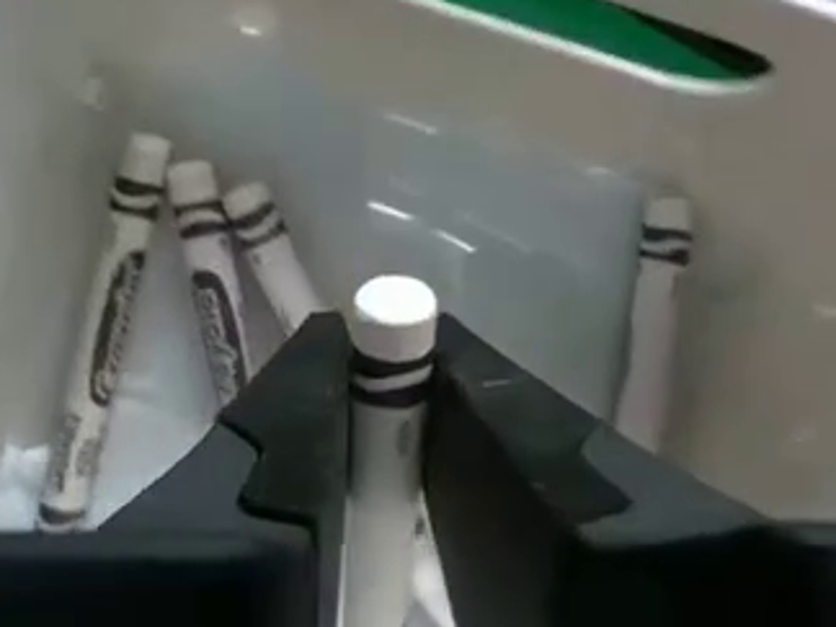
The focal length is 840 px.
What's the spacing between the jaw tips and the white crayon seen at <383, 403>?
about 1.3cm
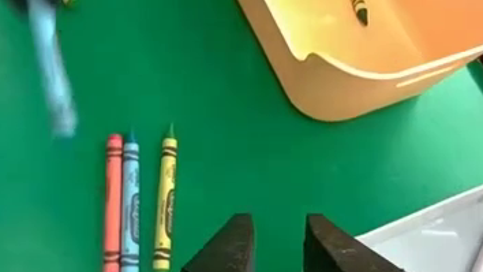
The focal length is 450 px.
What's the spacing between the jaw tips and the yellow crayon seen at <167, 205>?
about 15.3cm
